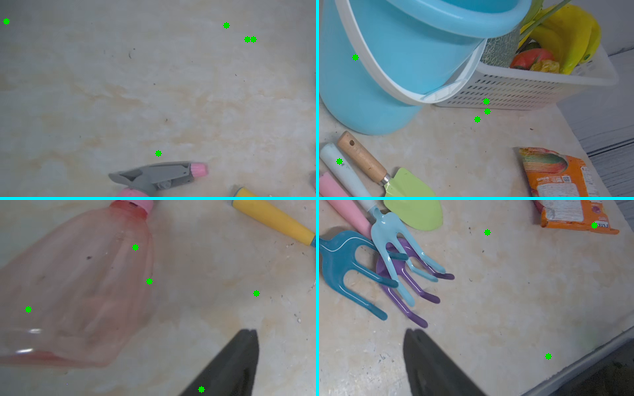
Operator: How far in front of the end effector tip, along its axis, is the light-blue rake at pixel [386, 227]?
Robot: About 18.4 cm.
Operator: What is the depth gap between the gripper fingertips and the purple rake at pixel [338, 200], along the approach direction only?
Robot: About 19.3 cm.
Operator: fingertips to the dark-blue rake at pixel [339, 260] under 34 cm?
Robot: Yes.
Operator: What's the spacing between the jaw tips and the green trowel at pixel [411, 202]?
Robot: About 26.4 cm.
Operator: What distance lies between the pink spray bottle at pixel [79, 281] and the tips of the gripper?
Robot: About 18.2 cm.
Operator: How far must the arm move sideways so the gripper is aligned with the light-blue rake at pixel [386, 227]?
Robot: 8.0 cm to the right.
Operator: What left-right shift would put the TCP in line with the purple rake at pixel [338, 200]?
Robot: 1.8 cm to the right.
